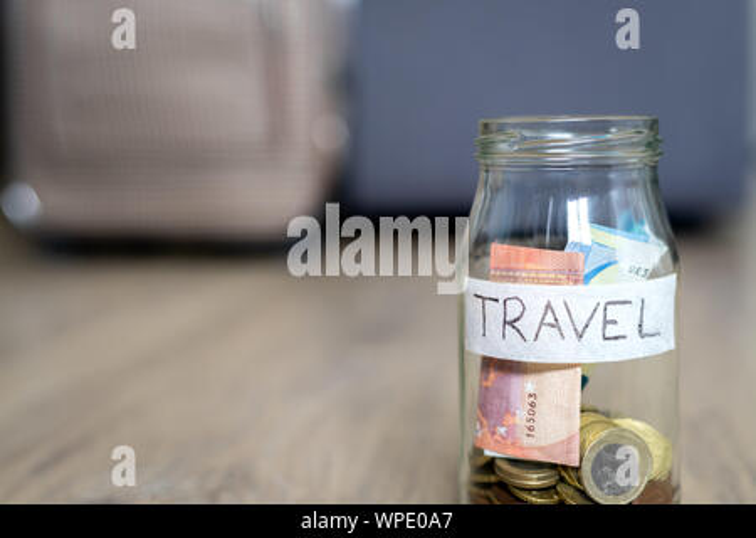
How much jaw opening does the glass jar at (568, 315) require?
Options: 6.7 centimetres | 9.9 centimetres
6.7 centimetres

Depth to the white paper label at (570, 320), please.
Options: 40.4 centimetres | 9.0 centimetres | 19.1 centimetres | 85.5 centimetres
40.4 centimetres

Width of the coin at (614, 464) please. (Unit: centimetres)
2.2 centimetres

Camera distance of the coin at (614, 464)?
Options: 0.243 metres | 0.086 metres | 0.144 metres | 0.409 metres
0.409 metres

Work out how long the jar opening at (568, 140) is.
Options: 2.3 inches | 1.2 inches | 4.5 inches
2.3 inches

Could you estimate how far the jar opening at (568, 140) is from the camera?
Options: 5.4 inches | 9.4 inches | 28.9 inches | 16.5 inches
16.5 inches

